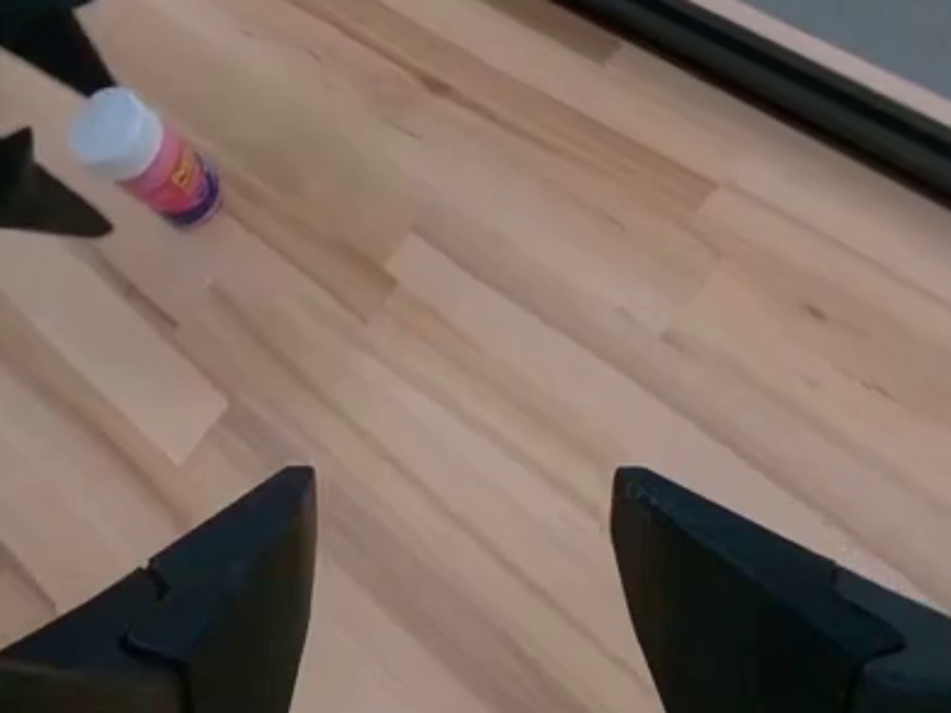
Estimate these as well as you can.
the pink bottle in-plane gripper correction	left 13 cm, then up 2 cm
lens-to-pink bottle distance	35 cm
